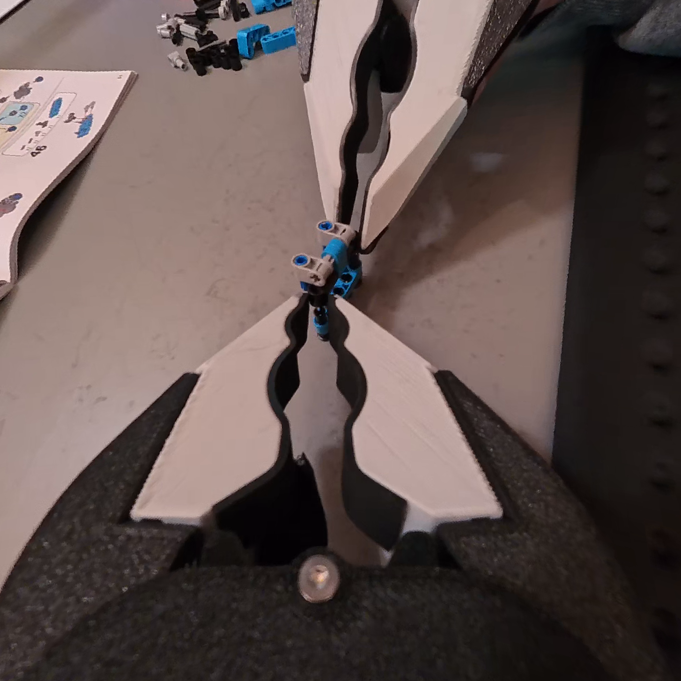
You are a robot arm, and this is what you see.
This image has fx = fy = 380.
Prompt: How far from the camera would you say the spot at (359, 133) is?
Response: approximately 0.155 metres

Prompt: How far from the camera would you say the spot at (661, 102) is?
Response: approximately 0.198 metres

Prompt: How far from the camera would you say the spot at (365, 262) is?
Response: approximately 0.195 metres

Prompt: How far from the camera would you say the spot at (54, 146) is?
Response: approximately 0.238 metres

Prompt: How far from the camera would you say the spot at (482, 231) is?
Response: approximately 0.198 metres

